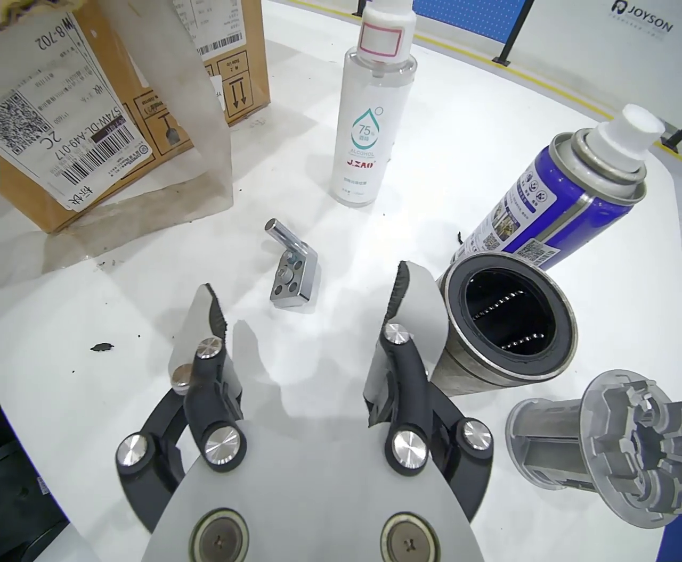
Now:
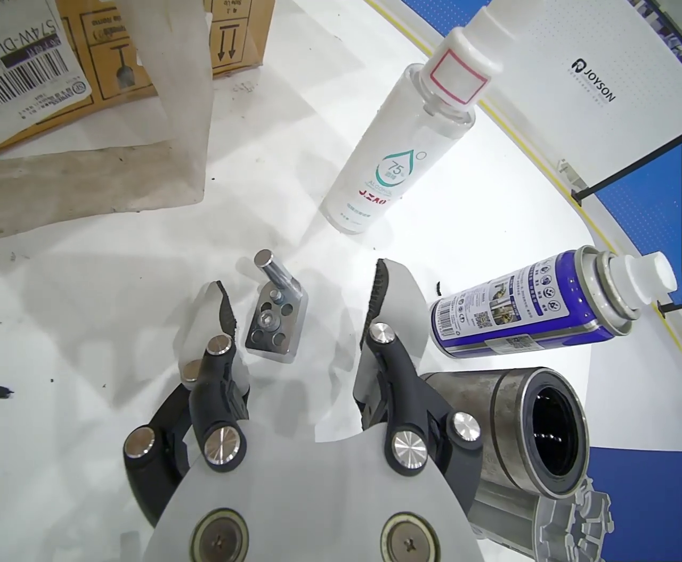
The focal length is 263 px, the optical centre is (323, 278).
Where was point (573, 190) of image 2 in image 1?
[664, 137]
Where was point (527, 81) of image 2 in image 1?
[569, 39]
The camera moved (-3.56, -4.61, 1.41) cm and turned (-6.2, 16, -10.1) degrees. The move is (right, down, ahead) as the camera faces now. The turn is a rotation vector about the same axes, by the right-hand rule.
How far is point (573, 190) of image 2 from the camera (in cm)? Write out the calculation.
Match in image 1: (664, 137)
Lens distortion: too large to triangulate
Depth by eye ≈ 212.9 cm
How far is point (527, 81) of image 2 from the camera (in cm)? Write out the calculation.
Match in image 1: (569, 39)
Lens distortion: too large to triangulate
Depth by eye ≈ 189.2 cm
